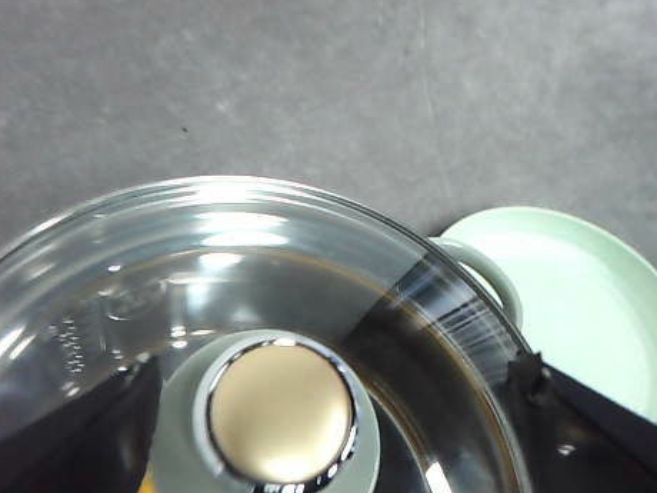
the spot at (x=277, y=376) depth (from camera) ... 185 mm
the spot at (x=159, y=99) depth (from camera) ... 507 mm
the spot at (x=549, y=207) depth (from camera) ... 526 mm
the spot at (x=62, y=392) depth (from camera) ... 265 mm
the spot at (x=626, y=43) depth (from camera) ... 694 mm
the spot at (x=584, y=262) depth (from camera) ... 488 mm
